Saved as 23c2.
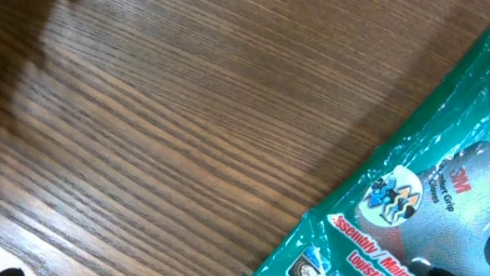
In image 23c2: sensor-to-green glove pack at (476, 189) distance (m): 0.20
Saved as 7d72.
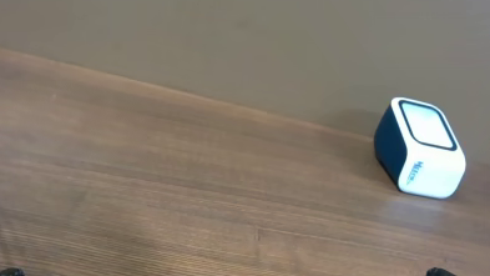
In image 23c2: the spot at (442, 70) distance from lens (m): 0.21
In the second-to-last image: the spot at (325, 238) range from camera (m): 0.20
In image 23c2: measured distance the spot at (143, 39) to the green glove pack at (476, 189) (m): 0.18
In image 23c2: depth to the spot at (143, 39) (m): 0.20
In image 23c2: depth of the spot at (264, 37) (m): 0.20
